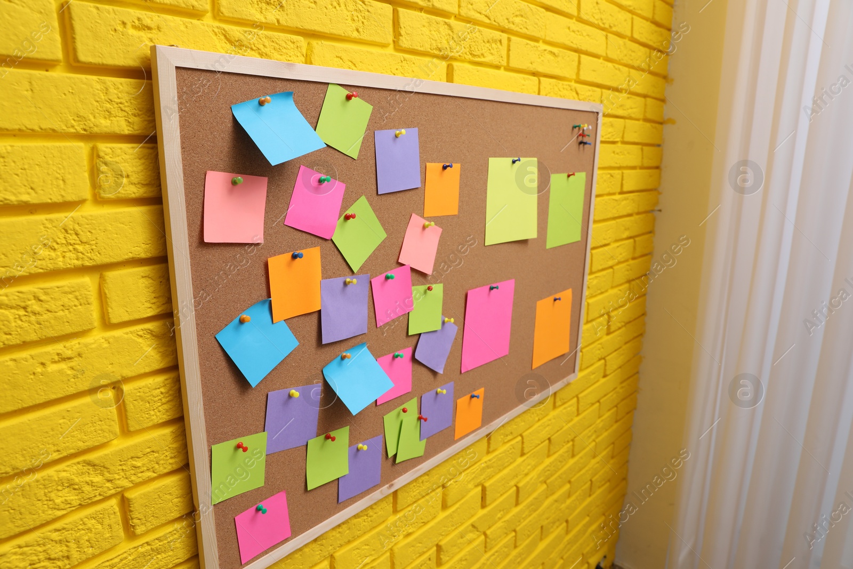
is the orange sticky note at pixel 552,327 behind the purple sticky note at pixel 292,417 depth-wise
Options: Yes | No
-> Yes
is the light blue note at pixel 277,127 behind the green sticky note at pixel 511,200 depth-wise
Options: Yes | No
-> No
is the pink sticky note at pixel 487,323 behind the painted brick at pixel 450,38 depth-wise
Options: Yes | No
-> Yes
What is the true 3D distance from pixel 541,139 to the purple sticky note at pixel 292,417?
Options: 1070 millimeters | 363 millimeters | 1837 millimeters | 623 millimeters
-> 623 millimeters
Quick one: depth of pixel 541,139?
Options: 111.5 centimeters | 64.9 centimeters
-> 111.5 centimeters
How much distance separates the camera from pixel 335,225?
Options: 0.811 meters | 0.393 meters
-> 0.811 meters
